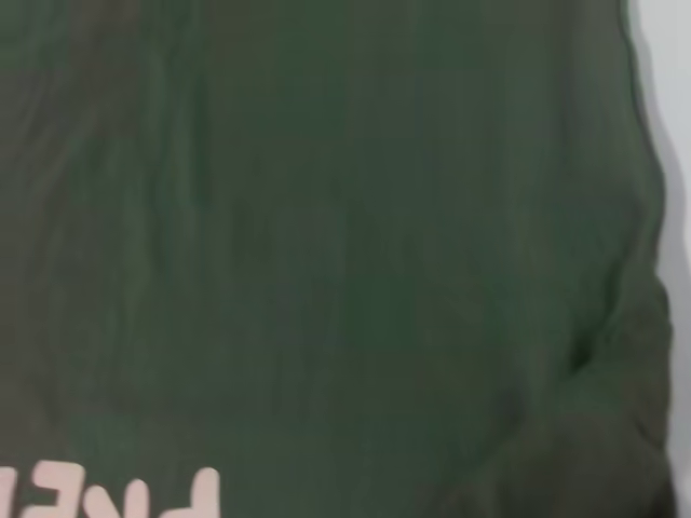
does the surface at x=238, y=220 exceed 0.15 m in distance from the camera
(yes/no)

yes

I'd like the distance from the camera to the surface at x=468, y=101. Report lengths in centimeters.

approximately 28.3 cm

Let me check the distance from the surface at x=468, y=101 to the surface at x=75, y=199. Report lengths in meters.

approximately 0.225 m

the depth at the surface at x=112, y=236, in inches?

approximately 13.6 in

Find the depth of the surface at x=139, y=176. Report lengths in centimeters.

approximately 35.4 cm

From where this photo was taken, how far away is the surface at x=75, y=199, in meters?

approximately 0.370 m

